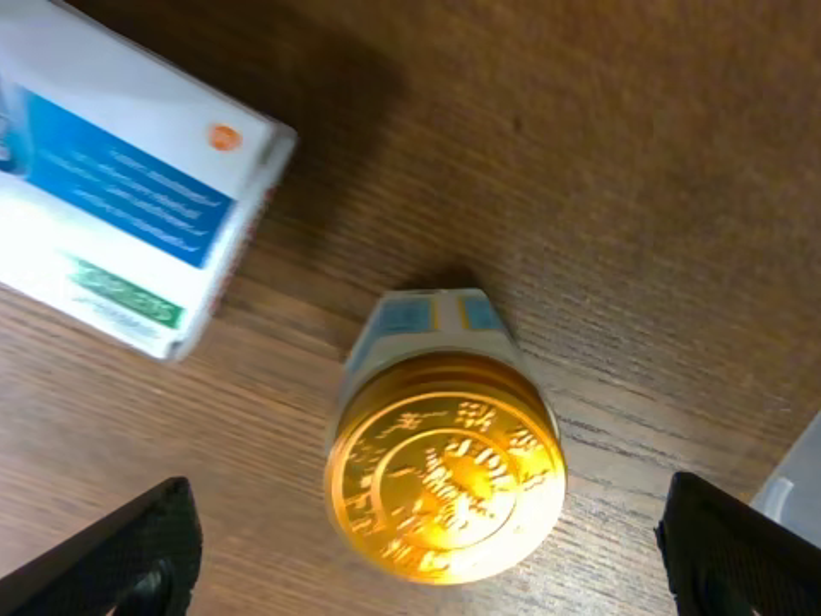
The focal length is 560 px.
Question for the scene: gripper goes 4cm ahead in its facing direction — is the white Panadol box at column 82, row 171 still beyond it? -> no
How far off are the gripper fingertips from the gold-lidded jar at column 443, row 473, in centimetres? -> 1.3cm
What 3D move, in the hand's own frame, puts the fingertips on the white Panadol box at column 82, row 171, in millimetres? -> left 59mm; up 52mm; forward 23mm
